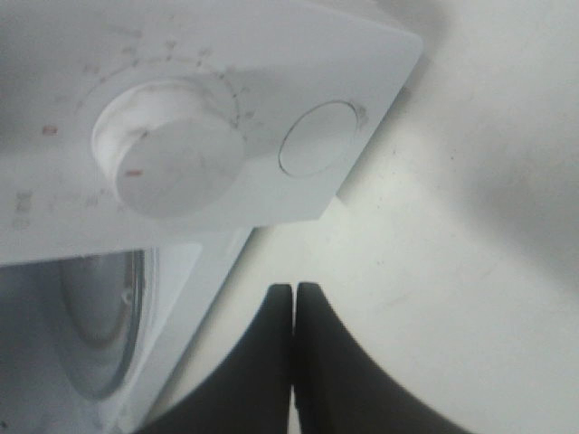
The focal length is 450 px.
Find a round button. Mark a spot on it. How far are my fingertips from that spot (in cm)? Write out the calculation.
Where the fingertips would meet: pixel (290, 317), depth: about 12.0 cm
Round button: pixel (318, 137), depth: about 16.6 cm
Ahead = object depth - fingertip depth = 16.6 - 12.0 = 4.6 cm
Right of the fingertips: about 1.1 cm
Down from the fingertips: about -5.4 cm
Total distance = sqrt(ahead^2 + right^2 + down^2) = sqrt(4.6^2 + 1.1^2 + (-5.4)^2) = 7.2 cm
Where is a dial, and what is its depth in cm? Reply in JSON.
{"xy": [173, 166], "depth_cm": 11.6}
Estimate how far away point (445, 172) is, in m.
0.181
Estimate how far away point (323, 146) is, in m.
0.171
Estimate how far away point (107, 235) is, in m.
0.146
